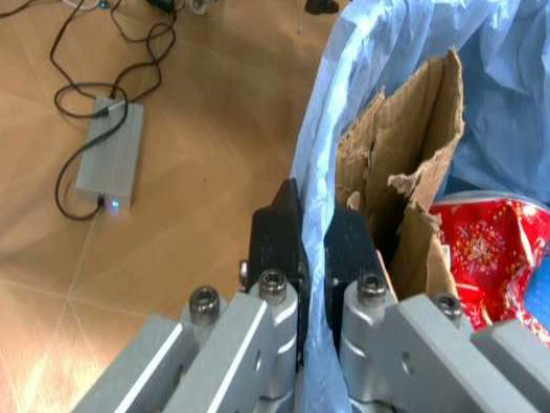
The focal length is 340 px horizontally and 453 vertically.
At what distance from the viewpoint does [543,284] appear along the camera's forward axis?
154 millimetres

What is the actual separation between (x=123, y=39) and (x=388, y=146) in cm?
127.3

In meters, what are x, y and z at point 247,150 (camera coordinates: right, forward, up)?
(-0.095, 1.158, 0.144)

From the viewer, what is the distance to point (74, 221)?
34.77 inches

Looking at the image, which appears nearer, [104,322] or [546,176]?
[546,176]

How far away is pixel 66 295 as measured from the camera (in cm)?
80.8

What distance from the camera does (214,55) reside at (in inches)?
51.04

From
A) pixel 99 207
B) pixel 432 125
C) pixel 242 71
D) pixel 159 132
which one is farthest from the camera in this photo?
pixel 242 71

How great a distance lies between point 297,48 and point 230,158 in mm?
582

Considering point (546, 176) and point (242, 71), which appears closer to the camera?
point (546, 176)

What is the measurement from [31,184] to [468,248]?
1.039 m

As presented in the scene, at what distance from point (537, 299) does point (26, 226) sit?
1.011 m

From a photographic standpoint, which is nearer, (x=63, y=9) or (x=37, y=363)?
(x=37, y=363)

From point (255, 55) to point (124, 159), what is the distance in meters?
0.644

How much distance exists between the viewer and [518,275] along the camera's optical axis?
0.426ft

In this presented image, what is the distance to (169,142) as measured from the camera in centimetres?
107.4

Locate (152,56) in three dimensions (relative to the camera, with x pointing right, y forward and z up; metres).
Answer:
(-0.436, 1.195, 0.397)

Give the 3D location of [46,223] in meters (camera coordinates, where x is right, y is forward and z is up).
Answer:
(-0.583, 0.859, -0.032)

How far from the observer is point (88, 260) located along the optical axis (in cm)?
85.6

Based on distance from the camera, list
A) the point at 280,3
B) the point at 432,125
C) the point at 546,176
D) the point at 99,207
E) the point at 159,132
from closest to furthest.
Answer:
the point at 432,125
the point at 546,176
the point at 99,207
the point at 159,132
the point at 280,3

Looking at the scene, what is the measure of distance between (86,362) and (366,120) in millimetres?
838

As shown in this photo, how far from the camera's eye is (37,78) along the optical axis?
3.341 feet

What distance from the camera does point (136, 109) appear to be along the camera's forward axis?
3.400ft
